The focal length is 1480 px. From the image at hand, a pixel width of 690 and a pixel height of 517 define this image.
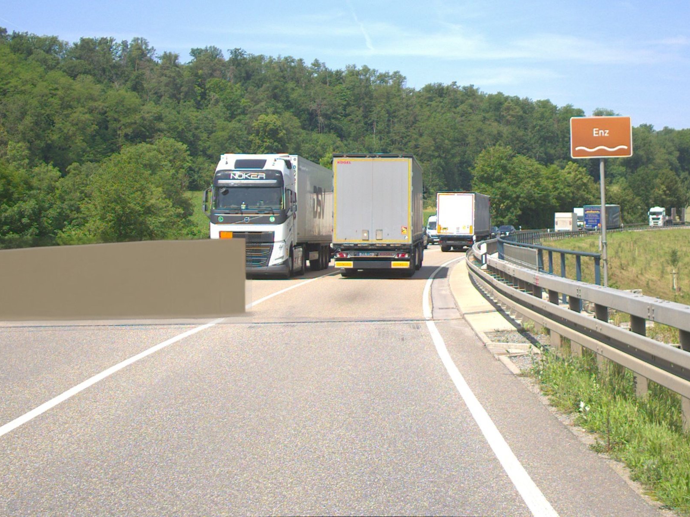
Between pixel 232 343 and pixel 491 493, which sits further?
pixel 232 343

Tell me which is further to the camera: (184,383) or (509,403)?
(184,383)

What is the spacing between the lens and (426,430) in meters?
11.3

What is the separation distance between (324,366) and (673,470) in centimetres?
782

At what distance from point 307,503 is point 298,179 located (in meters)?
39.0

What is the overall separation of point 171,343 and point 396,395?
21.3 ft

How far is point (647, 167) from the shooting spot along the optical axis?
71.6 ft

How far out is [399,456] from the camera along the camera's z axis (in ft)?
33.0

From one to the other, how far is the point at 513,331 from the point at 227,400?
9168 millimetres

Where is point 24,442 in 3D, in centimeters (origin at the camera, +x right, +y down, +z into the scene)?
(-226, 129, 1046)

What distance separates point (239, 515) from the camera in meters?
7.91

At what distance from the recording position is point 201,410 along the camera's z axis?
12.5 meters

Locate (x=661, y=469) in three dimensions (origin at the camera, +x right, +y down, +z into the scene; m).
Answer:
(1.90, 1.26, 8.85)

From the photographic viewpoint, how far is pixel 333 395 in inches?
536

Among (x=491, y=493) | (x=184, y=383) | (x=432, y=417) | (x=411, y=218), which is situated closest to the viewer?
(x=491, y=493)

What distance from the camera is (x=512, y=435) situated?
11.0m

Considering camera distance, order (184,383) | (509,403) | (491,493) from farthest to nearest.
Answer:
(184,383) > (509,403) > (491,493)

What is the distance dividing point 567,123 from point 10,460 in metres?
13.8

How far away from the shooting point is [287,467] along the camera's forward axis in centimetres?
944

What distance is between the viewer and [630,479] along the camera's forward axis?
9.14 meters

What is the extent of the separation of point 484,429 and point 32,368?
21.1 ft

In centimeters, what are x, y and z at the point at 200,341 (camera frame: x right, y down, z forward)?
(-192, 110, 1969)

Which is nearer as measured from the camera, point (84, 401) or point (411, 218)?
point (84, 401)
